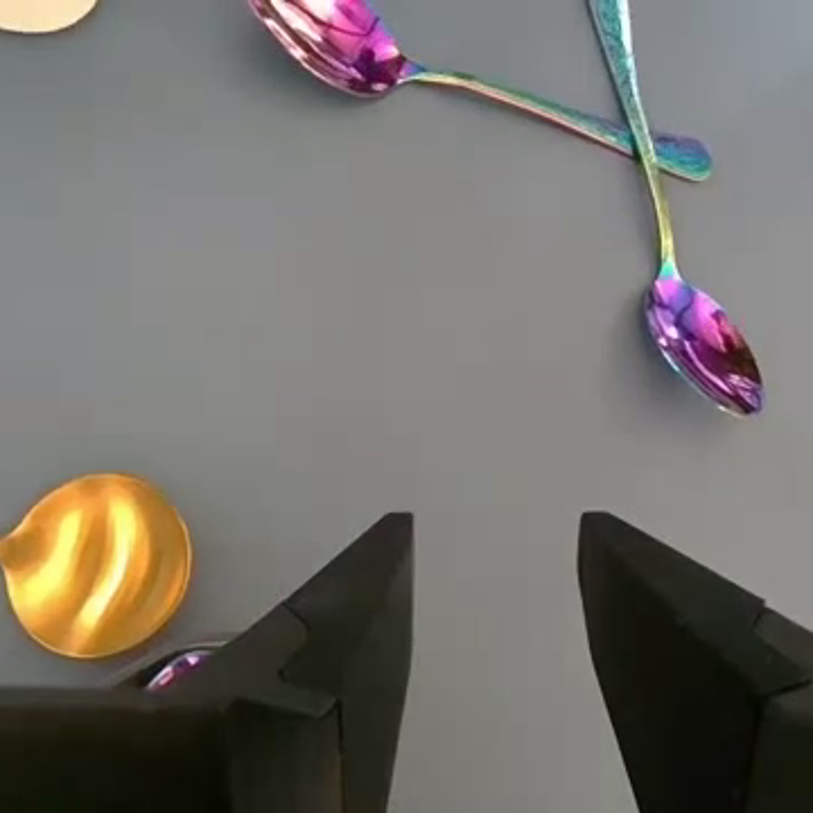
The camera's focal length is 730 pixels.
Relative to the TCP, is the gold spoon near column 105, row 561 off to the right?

no

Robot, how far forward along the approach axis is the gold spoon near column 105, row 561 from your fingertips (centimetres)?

around 7.3 cm

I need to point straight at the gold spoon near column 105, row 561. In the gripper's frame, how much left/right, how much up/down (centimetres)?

left: 9.6 cm / down: 4.8 cm

